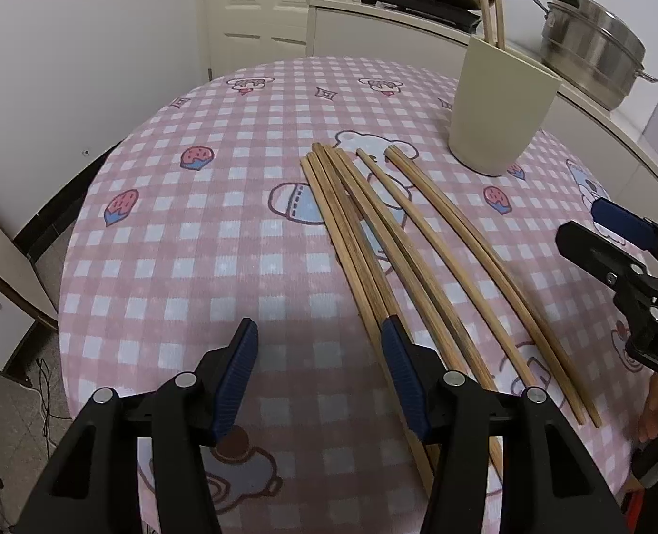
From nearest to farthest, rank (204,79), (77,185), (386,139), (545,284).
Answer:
(545,284)
(386,139)
(77,185)
(204,79)

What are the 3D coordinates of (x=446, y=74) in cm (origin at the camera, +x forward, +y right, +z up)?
(43.6, 22.7, 35.8)

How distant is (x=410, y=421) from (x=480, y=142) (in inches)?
7.83

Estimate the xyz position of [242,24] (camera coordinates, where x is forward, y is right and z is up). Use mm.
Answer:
(960, -388, 1101)

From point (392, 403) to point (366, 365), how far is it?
21 mm

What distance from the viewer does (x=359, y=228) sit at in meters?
0.160

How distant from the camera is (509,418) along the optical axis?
0.214 feet

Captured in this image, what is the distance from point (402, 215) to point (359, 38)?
51.0cm

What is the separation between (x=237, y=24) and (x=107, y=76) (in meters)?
0.657

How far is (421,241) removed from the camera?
0.165 m

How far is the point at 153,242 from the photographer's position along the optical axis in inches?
5.76

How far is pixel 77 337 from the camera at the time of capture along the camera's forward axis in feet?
0.359

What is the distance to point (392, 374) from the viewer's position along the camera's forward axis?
0.105 metres

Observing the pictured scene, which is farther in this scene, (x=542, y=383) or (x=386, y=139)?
(x=386, y=139)

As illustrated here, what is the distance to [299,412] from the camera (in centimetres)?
11.1

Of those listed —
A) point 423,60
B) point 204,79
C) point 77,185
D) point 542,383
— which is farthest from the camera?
point 204,79

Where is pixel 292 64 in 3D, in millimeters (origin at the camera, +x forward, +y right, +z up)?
(307, -44, 255)

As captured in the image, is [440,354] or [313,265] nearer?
[440,354]

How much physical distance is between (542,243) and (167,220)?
255 millimetres

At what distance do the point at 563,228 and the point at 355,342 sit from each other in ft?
0.374

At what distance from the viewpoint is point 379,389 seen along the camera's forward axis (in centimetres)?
11.9

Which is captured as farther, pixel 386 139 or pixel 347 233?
pixel 386 139

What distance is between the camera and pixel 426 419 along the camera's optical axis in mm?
69
